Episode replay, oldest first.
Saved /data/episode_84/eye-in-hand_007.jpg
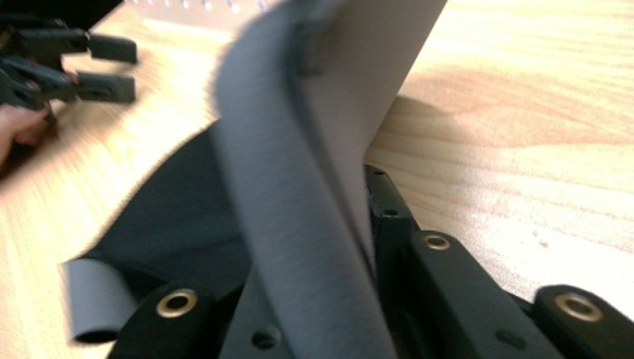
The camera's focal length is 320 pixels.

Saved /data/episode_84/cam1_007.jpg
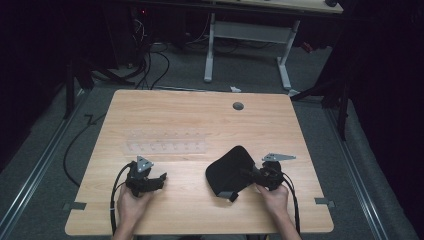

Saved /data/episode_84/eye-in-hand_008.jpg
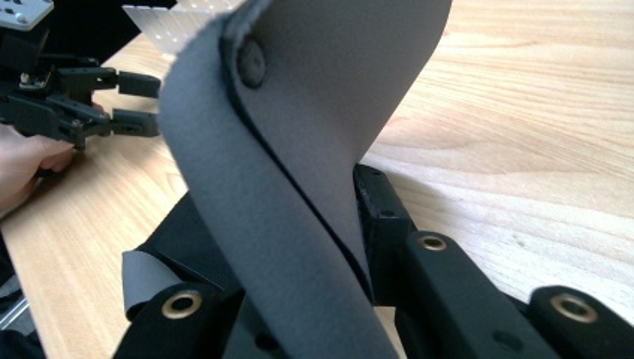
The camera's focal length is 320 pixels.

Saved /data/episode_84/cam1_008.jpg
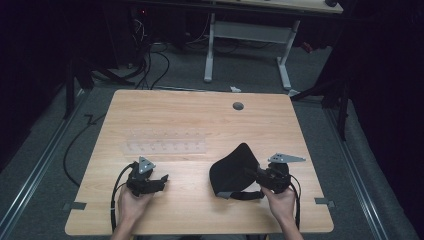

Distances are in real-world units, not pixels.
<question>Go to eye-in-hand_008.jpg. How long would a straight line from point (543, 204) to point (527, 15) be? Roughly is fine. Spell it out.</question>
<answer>Seventeen centimetres.</answer>
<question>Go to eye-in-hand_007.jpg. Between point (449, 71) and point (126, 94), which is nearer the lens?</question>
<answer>Point (449, 71).</answer>
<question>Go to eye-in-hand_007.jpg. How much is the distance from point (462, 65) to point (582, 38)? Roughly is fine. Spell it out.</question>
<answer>Five centimetres.</answer>
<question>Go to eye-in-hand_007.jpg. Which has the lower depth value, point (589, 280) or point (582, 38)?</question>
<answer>Point (589, 280).</answer>
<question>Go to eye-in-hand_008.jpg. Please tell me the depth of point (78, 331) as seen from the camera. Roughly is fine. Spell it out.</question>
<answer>Twenty-two centimetres.</answer>
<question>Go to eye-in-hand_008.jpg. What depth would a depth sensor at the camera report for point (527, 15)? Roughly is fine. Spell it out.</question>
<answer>Twenty-five centimetres.</answer>
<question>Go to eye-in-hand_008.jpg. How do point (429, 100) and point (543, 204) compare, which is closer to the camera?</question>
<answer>Point (543, 204).</answer>
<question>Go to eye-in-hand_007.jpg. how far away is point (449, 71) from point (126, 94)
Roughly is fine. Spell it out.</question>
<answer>Twenty-seven centimetres.</answer>
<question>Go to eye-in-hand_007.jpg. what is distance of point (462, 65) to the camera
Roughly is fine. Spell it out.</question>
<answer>Seventeen centimetres.</answer>
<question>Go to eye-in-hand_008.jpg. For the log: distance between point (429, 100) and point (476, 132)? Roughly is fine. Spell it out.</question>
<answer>Four centimetres.</answer>
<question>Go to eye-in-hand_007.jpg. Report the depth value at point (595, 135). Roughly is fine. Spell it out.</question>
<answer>Thirteen centimetres.</answer>
